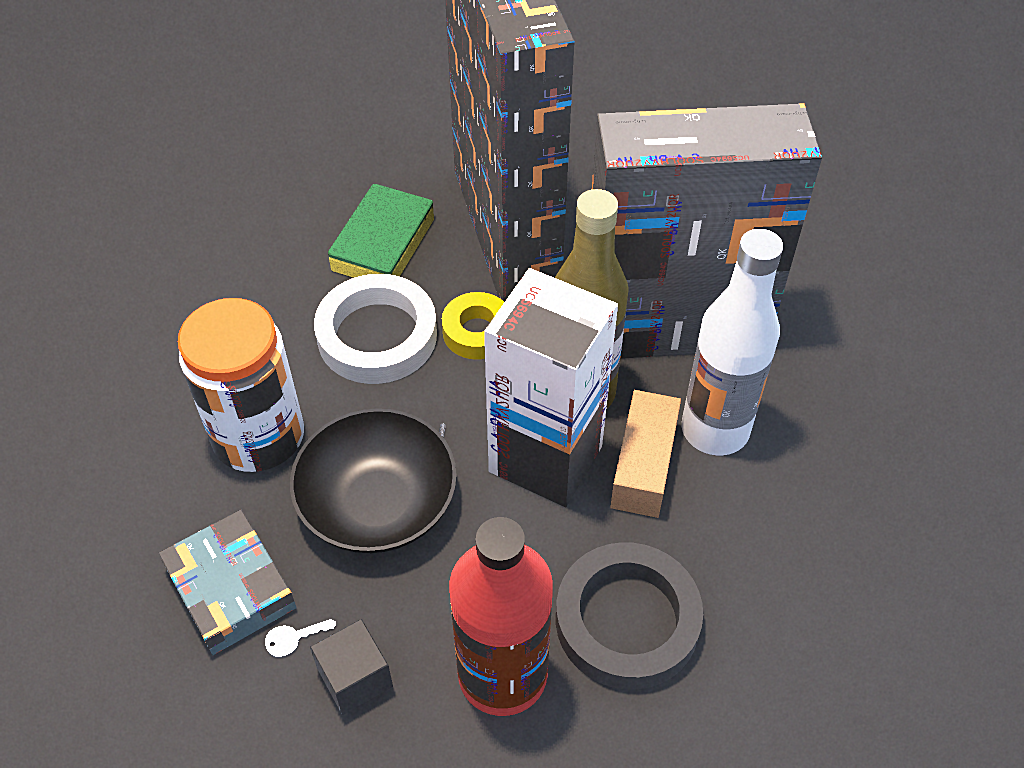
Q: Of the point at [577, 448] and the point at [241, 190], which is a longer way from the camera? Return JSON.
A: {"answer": "point at [241, 190]"}
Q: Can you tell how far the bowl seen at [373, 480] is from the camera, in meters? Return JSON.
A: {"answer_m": 0.977}
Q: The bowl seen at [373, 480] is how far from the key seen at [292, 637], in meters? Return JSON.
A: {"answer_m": 0.150}
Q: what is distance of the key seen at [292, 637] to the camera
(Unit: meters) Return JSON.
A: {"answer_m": 0.895}
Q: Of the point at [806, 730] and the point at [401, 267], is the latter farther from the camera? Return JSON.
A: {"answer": true}
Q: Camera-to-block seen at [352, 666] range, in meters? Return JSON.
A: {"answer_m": 0.840}
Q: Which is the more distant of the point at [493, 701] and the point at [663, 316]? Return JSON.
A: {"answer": "point at [663, 316]"}
